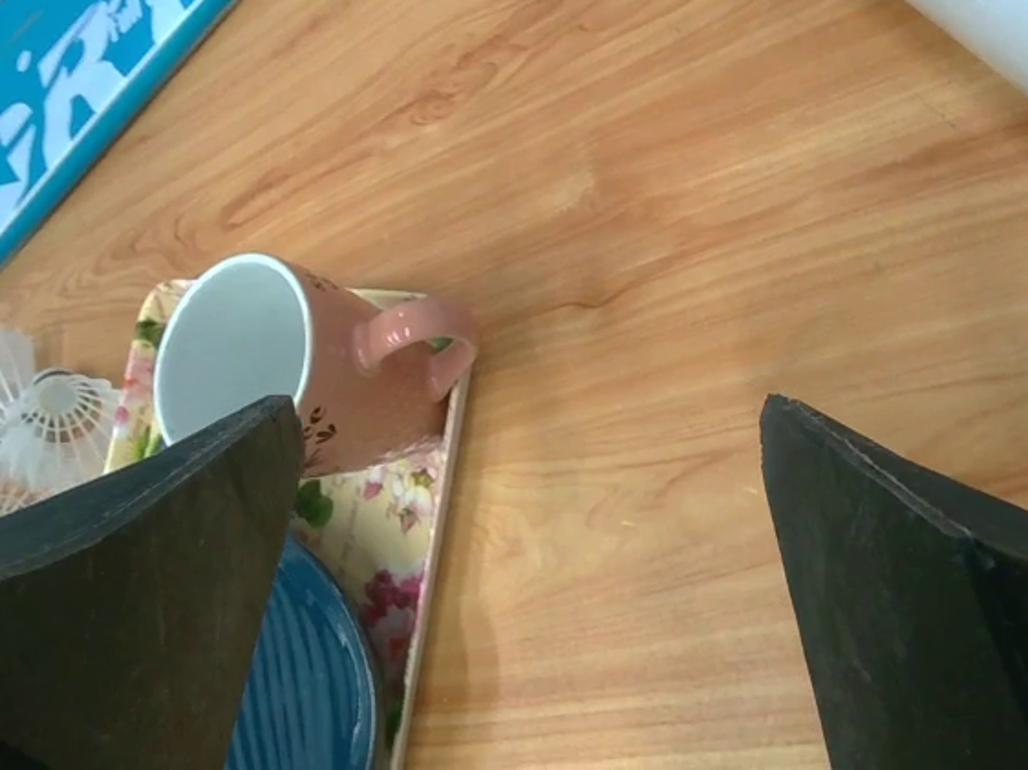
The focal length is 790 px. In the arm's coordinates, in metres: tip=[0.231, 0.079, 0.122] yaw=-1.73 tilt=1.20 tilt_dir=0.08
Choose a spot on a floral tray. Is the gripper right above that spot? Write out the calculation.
Floral tray: pixel (368, 513)
Going straight down, the gripper lands at: (710, 463)
Error right in the image ≈ -0.139 m
Error up in the image ≈ -0.012 m
Image right, in the arm's axes = (cos(yaw), sin(yaw)) = (cos(-1.73), sin(-1.73)) = (-0.159, -0.987)
Image up, in the arm's axes = (-sin(yaw), cos(yaw)) = (0.987, -0.159)
Move = error right × image right + error up × image up = -0.139 × (-0.159, -0.987) + (-0.012) × (0.987, -0.159) = (0.010, 0.139) m
Goal = tip + move = (0.231, 0.079) + (0.010, 0.139) = (0.241, 0.218) m
Length of the move = √(0.010² + 0.139²) = 0.139 m
Lined up (within 0.02 m)? 0.139 ≥ 0.02, so no
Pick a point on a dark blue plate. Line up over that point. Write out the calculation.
Dark blue plate: pixel (308, 719)
Going straight down, the gripper lands at: (710, 463)
Error right in the image ≈ -0.131 m
Error up in the image ≈ -0.081 m
Image right, in the arm's axes = (cos(yaw), sin(yaw)) = (cos(-1.73), sin(-1.73)) = (-0.159, -0.987)
Image up, in the arm's axes = (-sin(yaw), cos(yaw)) = (0.987, -0.159)
Move = error right × image right + error up × image up = -0.131 × (-0.159, -0.987) + (-0.081) × (0.987, -0.159) = (-0.059, 0.142) m
Goal = tip + move = (0.231, 0.079) + (-0.059, 0.142) = (0.172, 0.221) m
Length of the move = √((-0.059)² + 0.142²) = 0.154 m
Already lined up (within 0.02 m)? 0.154 ≥ 0.02, so no
